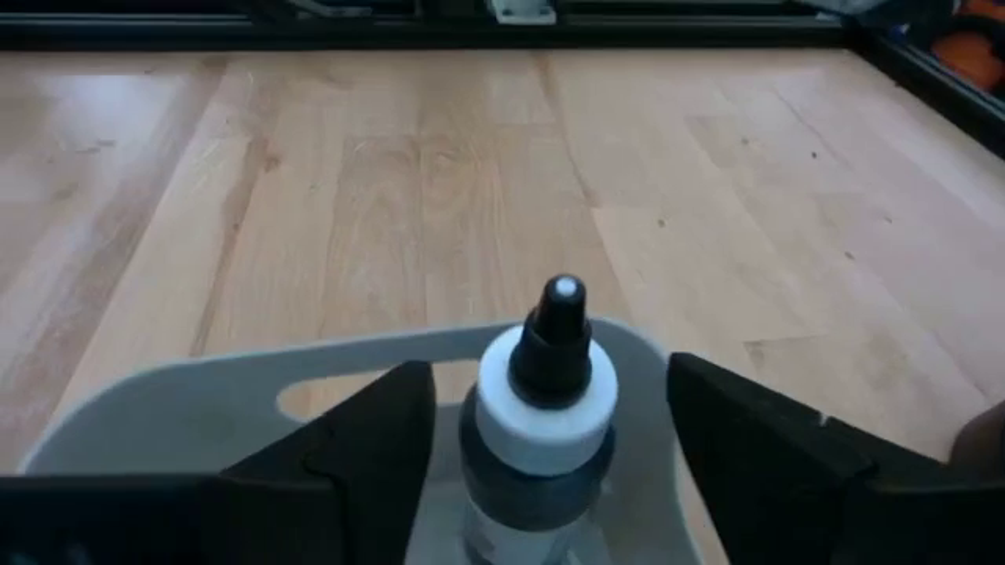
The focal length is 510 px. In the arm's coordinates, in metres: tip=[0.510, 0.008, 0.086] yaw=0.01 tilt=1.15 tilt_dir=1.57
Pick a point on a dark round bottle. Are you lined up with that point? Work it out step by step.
Dark round bottle: pixel (534, 422)
Where the gripper would land if lowered straight down: (554, 373)
Error right in the image ≈ -0.005 m
Error up in the image ≈ -0.016 m
Image right, in the arm's axes = (cos(yaw), sin(yaw)) = (cos(0.01), sin(0.01)) = (1.000, 0.010)
Image up, in the arm's axes = (-sin(yaw), cos(yaw)) = (-0.010, 1.000)
Move = error right × image right + error up × image up = -0.005 × (1.000, 0.010) + (-0.016) × (-0.010, 1.000) = (-0.005, -0.016) m
Target = tip + move = (0.510, 0.008) + (-0.005, -0.016) = (0.505, -0.008) m
Distance to move = √((-0.005)² + (-0.016)²) = 0.017 m
Lined up (within 0.02 m)? 0.017 < 0.02, so yes
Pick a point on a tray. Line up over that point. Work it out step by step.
Tray: pixel (206, 411)
Where the gripper would land if lowered straight down: (554, 373)
Error right in the image ≈ -0.083 m
Error up in the image ≈ 0.002 m
Image right, in the arm's axes = (cos(yaw), sin(yaw)) = (cos(0.01), sin(0.01)) = (1.000, 0.010)
Image up, in the arm's axes = (-sin(yaw), cos(yaw)) = (-0.010, 1.000)
Move = error right × image right + error up × image up = -0.083 × (1.000, 0.010) + 0.002 × (-0.010, 1.000) = (-0.083, 0.001) m
Target = tip + move = (0.510, 0.008) + (-0.083, 0.001) = (0.427, 0.009) m
Distance to move = √((-0.083)² + 0.001²) = 0.083 m
Lined up before moving (within 0.02 m)? 0.083 ≥ 0.02, so no
